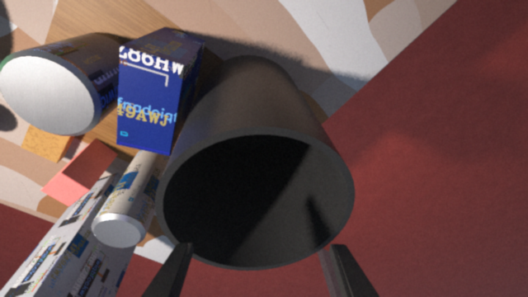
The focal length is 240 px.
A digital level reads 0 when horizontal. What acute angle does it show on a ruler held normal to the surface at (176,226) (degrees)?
0 deg
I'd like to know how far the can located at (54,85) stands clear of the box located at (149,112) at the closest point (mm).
18 mm
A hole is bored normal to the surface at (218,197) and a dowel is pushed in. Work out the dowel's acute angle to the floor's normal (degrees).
90 deg
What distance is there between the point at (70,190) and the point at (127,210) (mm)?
95 mm
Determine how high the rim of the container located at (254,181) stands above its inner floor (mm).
190 mm
